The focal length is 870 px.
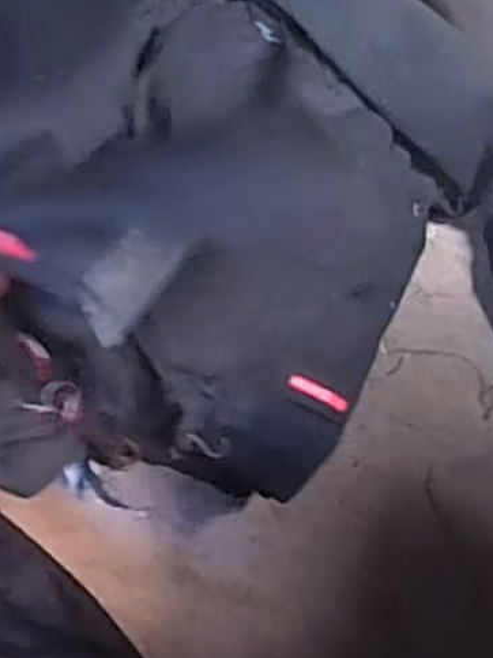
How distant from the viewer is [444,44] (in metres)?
0.77

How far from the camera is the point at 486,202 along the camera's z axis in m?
0.80

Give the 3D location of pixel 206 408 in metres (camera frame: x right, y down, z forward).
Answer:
(-0.029, 0.053, 0.611)

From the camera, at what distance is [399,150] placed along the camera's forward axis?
2.547 ft

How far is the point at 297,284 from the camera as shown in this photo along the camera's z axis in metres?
0.65

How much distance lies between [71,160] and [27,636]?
1.088ft

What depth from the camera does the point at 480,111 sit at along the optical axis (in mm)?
779

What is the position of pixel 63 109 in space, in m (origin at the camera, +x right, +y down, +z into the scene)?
(-0.130, -0.156, 0.599)

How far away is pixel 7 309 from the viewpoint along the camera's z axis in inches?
22.35

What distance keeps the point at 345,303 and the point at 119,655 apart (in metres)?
0.31

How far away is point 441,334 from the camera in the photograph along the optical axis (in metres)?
0.80

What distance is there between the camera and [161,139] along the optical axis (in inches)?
25.21

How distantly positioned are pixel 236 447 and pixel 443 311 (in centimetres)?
27.7

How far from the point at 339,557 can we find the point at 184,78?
1.336 feet

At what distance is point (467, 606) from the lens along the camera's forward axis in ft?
2.38

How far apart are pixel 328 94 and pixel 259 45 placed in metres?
0.07

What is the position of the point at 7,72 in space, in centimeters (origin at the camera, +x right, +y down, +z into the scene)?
(-16.9, -18.1, 59.4)
